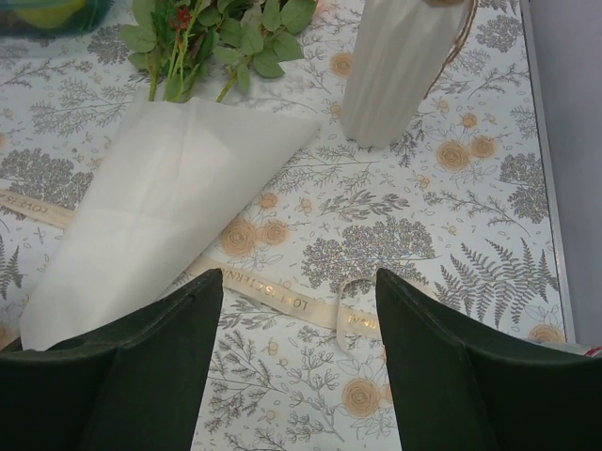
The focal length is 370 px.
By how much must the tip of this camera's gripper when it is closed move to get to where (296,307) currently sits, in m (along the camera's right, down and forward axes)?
(-0.004, 0.065, 0.250)

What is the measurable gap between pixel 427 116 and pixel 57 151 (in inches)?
18.15

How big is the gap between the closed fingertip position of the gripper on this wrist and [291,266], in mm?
273

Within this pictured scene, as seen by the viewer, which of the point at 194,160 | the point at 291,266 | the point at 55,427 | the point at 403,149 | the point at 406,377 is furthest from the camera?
the point at 403,149

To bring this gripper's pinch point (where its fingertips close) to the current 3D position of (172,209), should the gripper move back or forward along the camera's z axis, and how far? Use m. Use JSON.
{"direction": "forward", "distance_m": 0.223}

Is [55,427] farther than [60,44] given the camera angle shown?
No

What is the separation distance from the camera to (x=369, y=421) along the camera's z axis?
1.264 ft

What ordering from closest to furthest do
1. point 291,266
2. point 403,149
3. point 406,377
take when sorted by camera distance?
point 406,377, point 291,266, point 403,149

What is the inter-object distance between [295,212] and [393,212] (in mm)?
115

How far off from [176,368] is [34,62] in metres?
0.556

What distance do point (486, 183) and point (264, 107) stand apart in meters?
0.289

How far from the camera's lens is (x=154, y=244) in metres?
0.364

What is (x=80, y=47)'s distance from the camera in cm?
48.2

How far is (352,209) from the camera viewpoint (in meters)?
0.437

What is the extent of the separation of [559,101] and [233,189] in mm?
438

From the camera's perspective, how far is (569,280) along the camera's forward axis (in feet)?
1.488

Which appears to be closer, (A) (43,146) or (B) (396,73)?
(B) (396,73)

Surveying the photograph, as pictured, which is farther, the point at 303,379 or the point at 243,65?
the point at 243,65

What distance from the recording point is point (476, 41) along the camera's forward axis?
1.614 ft

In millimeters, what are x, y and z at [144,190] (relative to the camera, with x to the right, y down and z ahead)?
(-158, -40, 371)

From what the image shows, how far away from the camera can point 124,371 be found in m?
0.069

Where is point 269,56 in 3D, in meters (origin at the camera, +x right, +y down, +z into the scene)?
(-0.041, -0.222, 0.471)

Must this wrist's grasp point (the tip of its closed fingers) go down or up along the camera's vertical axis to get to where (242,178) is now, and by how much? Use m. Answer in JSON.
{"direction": "up", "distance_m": 0.073}

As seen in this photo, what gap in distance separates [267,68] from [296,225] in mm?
207

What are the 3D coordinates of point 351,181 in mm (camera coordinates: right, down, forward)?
(60, -57, 445)

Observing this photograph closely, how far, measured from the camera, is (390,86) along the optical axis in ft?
1.087

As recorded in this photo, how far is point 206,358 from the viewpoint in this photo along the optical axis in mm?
126
